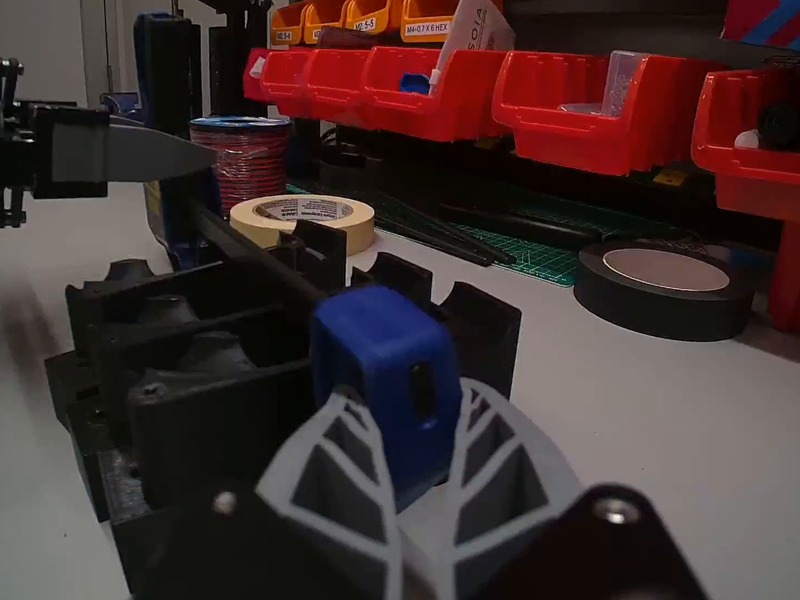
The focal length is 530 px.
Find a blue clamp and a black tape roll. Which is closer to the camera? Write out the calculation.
Blue clamp: at (375, 343), depth: about 11.1 cm
Black tape roll: at (654, 287), depth: about 30.4 cm
Compare the depths: 11.1 < 30.4
Closer: blue clamp
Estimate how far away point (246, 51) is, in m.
0.763
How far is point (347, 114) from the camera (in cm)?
50.9
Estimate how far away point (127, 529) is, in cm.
12.1
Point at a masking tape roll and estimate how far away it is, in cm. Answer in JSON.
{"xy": [258, 219], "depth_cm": 39.8}
